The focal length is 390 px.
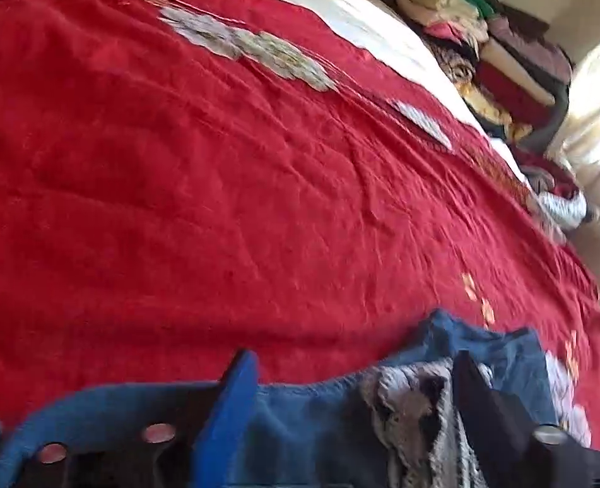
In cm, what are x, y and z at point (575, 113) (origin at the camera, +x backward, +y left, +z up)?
(-149.6, -135.3, 68.5)

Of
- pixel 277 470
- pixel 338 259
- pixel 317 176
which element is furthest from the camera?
pixel 317 176

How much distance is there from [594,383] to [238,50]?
0.535 meters

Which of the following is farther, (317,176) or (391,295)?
(317,176)

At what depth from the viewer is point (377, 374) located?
159 mm

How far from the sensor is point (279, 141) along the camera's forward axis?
263mm

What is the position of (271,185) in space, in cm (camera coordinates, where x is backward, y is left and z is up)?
(-23.3, 1.8, 3.5)

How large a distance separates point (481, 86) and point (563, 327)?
5.146ft

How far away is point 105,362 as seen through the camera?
0.124 m

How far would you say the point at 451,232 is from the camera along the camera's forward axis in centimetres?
33.8

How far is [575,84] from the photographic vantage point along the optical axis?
5.054ft

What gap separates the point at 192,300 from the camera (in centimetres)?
15.9

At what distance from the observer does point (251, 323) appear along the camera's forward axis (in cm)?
16.6

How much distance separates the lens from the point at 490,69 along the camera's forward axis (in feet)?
4.977

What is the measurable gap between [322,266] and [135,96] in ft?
0.488

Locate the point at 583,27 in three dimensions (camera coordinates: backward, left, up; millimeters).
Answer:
(-1643, -1702, 1407)

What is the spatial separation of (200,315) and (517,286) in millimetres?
344

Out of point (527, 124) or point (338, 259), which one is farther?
point (527, 124)

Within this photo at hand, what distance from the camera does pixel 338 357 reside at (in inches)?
7.20

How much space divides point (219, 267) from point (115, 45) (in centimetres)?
17.3

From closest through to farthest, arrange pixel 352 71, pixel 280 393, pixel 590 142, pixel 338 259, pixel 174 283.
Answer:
1. pixel 280 393
2. pixel 174 283
3. pixel 338 259
4. pixel 352 71
5. pixel 590 142

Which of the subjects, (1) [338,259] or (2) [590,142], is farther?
(2) [590,142]

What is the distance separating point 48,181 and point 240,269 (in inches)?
4.12
